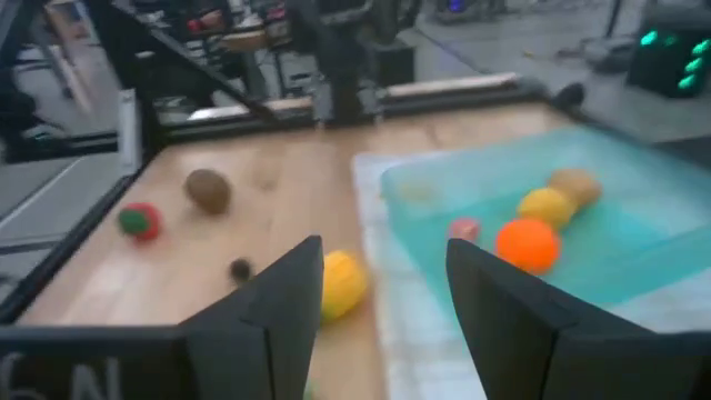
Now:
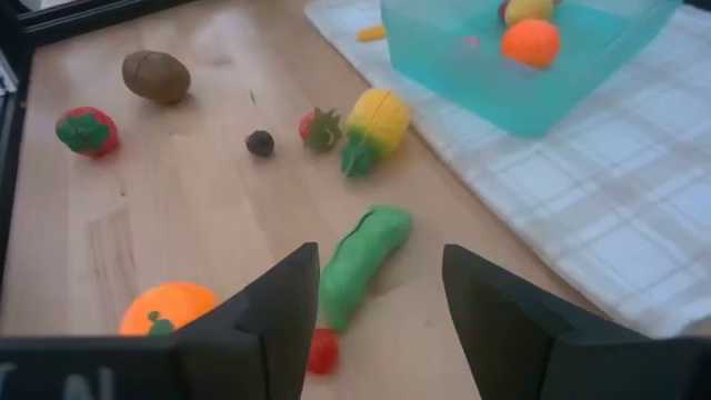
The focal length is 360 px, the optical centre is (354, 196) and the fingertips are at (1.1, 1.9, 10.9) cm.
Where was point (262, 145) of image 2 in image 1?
[239, 273]
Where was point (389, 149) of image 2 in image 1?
[332, 316]
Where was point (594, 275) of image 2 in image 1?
out of view
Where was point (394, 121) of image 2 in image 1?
[342, 291]
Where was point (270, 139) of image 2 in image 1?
[246, 271]
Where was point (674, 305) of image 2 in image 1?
out of view
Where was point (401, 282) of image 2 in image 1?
out of view
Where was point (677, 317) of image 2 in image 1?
out of view
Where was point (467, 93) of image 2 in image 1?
[436, 279]
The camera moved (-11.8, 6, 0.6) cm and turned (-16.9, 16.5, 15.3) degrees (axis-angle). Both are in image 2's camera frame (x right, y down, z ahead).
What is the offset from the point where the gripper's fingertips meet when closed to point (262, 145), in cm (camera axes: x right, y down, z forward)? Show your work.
Match in image 1: (239, 273)
Lens distortion: small
With the camera's turn undone = (239, 273) rotated by (16.9, -16.5, -15.3) degrees = (131, 215)
Shift in x = 131 - 262 = -131 px
Pixels from centre = 131 - 354 = -223 px
Depth = (focal length * move right - pixels from centre * move ahead) / shift = (360 * (-11.8) - (-223) * 0.6) / (-131) = (-4248 - (-133.8)) / (-131) = -4114.2 / (-131) = 31.4 cm
Right of the camera = (x - centre x) * depth / focal length = (262 - 354) * 31.4 / 360 = -8.0 cm
Down from the camera = (y - centre y) * depth / focal length = (145 - 196) * 31.4 / 360 = -4.4 cm
From the fingertips = (right, down, depth) - fingertips = (-8.0, -4.4, 31.4) - (1.1, 1.9, 10.9) = (-9.1, -6.3, 20.5) cm
Between the fingers? no
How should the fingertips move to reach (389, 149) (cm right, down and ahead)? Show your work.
Match in image 1: (332, 316)
Lens distortion: small
With the camera's turn undone = (332, 316) rotated by (16.9, -16.5, -15.3) degrees = (247, 225)
Shift in x = 247 - 389 = -142 px
Pixels from centre = 247 - 354 = -107 px
Depth = (focal length * move right - pixels from centre * move ahead) / shift = (360 * (-11.8) - (-107) * 0.6) / (-142) = (-4248 - (-64.2)) / (-142) = -4183.8 / (-142) = 29.5 cm
Right of the camera = (x - centre x) * depth / focal length = (389 - 354) * 29.5 / 360 = 2.9 cm
Down from the camera = (y - centre y) * depth / focal length = (149 - 196) * 29.5 / 360 = -3.9 cm
From the fingertips = (right, down, depth) - fingertips = (2.9, -3.9, 29.5) - (1.1, 1.9, 10.9) = (1.8, -5.8, 18.6) cm
Between the fingers? no
